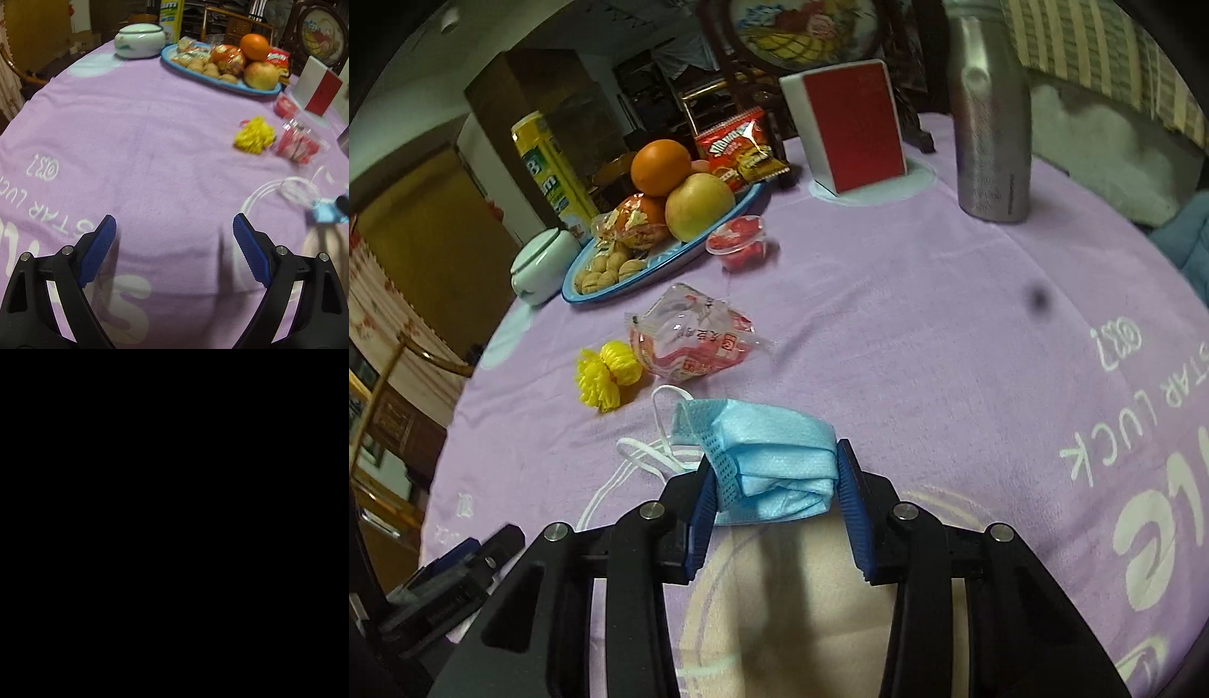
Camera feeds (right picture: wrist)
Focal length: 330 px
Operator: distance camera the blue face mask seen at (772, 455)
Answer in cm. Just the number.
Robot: 10.6
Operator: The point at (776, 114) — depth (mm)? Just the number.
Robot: 337
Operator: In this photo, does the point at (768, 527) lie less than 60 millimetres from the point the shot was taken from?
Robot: no
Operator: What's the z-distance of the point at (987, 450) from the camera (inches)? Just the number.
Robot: 5.1
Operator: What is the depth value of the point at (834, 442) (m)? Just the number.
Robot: 0.114
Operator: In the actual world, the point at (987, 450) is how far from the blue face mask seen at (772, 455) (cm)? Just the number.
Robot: 10.3
